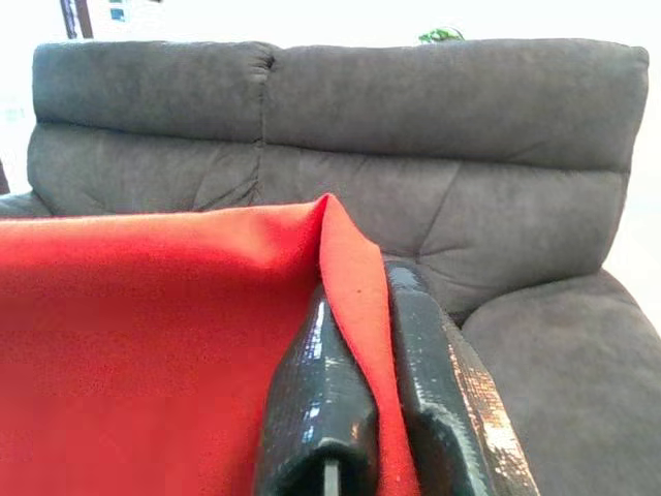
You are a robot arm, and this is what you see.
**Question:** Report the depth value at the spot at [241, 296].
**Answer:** 8.7 centimeters

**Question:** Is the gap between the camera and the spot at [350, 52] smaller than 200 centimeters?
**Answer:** Yes

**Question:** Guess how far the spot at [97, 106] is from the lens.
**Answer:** 97.5 centimeters

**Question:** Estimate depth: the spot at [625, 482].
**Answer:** 37.4 centimeters

